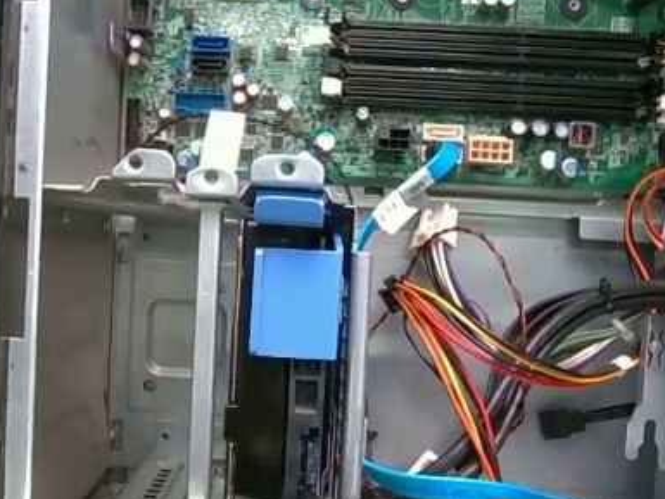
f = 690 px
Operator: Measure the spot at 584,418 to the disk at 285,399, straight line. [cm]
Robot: They're about 20.3 centimetres apart.
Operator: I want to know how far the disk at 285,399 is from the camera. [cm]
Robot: Roughly 16.7 centimetres.
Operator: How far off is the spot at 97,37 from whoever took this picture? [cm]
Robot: It's 26.5 centimetres away.
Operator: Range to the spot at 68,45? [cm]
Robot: 23.6 centimetres or so.
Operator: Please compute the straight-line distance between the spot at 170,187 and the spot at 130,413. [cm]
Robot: Roughly 17.9 centimetres.
